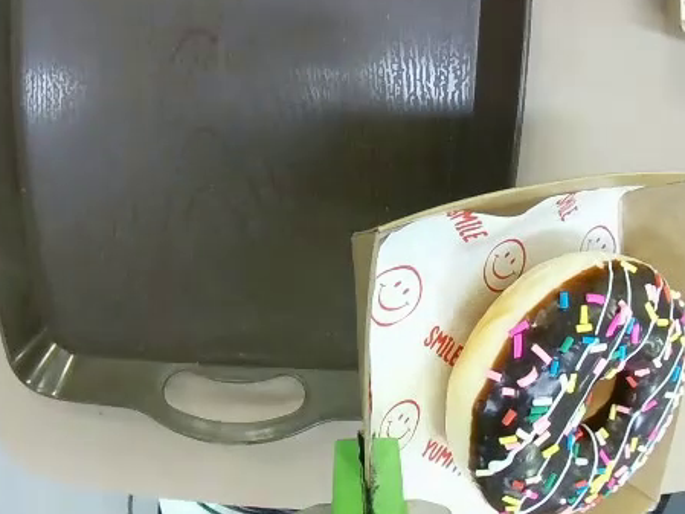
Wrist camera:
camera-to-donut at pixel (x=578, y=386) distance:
14 cm
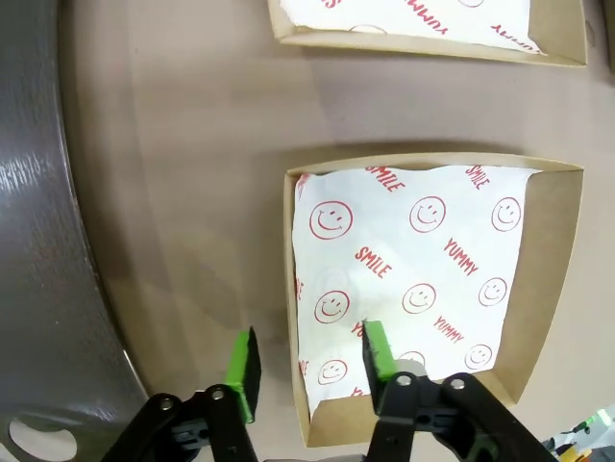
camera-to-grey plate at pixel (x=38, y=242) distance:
14 cm
